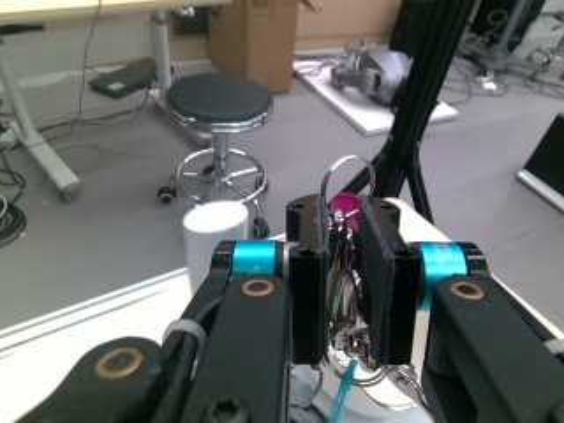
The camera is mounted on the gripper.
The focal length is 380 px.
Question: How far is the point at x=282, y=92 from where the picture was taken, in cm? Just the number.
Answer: 222.1

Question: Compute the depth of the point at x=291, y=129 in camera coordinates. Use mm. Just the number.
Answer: 1918

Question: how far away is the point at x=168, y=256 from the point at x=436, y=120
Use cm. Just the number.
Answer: 172.3

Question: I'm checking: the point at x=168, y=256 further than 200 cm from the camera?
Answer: nope

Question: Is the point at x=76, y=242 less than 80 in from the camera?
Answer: yep

